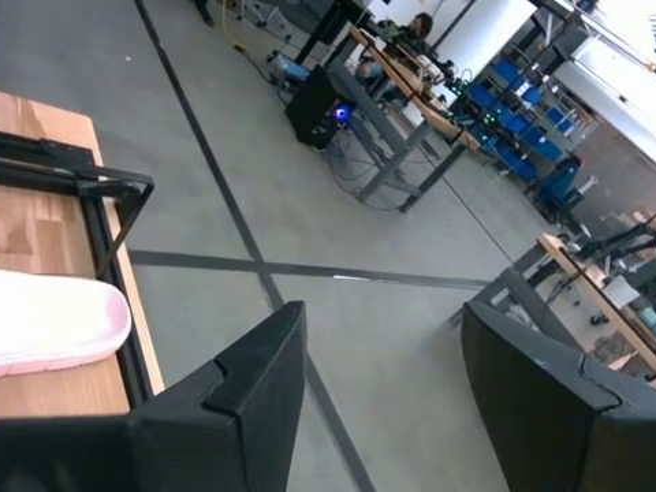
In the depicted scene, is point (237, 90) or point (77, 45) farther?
point (237, 90)

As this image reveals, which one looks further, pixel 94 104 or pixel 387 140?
pixel 387 140

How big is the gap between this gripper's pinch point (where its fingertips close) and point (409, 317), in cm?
264.2

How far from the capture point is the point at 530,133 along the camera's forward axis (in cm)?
515.3

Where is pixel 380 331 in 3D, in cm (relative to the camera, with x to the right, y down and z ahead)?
(28.7, 46.1, 240.9)

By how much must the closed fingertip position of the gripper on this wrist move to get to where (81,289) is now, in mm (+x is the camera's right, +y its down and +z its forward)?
(-232, 20, 294)

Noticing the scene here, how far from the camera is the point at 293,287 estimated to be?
2209 mm

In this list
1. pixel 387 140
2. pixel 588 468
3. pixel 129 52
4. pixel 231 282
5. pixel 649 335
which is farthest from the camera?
pixel 387 140

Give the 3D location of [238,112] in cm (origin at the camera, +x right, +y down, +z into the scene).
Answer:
(-63.2, -94.9, 321.9)

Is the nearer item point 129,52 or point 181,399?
point 181,399

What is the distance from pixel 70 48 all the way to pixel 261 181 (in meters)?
1.25

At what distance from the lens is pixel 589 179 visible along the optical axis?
4869mm

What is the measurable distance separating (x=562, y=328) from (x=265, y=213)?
5.876ft

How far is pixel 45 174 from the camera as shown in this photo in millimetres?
550

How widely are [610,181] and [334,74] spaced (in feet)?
10.97

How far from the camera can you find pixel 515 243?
5.03 m

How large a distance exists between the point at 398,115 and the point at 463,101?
502 millimetres

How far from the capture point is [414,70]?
3475 millimetres

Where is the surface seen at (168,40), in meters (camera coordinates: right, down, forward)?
(-1.172, -1.522, 3.351)

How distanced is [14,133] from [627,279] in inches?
103.43

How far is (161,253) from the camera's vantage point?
1857mm

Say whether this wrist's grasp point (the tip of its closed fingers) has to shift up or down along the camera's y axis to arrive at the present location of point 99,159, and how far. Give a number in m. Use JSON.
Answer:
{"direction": "up", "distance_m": 0.139}

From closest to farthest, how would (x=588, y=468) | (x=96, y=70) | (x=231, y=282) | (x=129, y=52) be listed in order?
(x=588, y=468) → (x=231, y=282) → (x=96, y=70) → (x=129, y=52)

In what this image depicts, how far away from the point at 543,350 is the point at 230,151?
2.84 meters

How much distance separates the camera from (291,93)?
13.420 feet

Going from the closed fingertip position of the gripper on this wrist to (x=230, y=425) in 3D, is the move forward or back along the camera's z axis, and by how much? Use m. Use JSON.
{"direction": "back", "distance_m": 0.055}

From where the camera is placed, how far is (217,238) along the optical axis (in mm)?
2134
